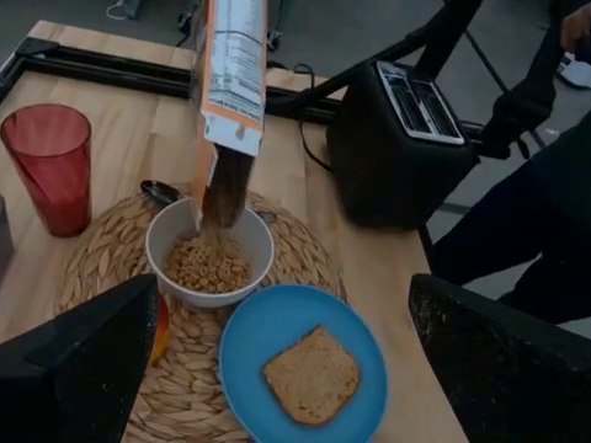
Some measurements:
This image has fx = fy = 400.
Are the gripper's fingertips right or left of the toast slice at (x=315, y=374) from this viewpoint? left
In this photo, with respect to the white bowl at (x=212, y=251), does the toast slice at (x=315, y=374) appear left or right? right
